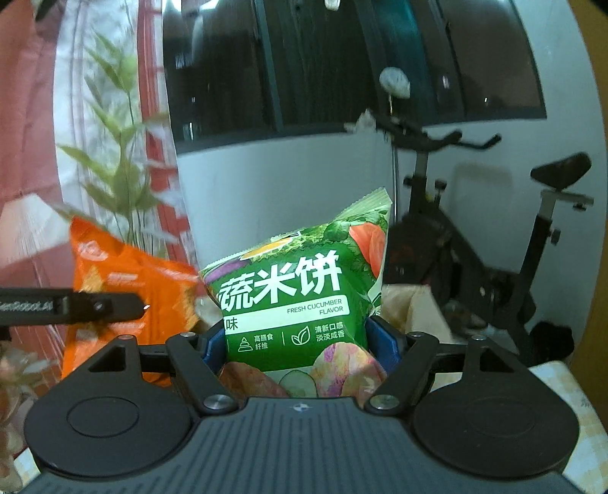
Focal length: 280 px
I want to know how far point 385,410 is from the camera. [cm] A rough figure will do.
5
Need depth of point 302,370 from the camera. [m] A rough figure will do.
0.10
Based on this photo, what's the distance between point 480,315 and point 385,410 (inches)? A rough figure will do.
47
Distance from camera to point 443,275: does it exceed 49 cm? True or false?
true
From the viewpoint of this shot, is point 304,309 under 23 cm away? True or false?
true
